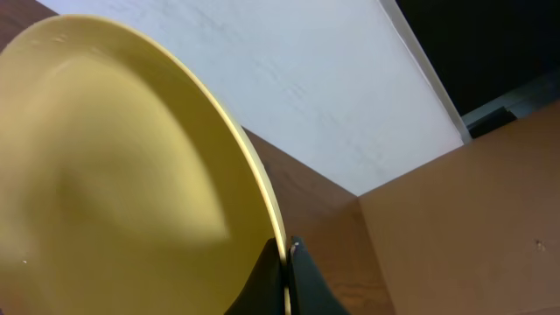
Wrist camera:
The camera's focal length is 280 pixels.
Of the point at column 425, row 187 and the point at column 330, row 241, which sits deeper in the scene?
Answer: point at column 425, row 187
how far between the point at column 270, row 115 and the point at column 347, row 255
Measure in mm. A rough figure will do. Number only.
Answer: 398
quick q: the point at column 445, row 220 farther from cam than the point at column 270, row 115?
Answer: Yep
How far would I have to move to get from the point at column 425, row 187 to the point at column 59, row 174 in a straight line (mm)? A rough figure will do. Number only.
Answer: 916
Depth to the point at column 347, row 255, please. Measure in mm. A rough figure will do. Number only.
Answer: 708
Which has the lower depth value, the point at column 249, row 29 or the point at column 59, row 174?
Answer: point at column 59, row 174
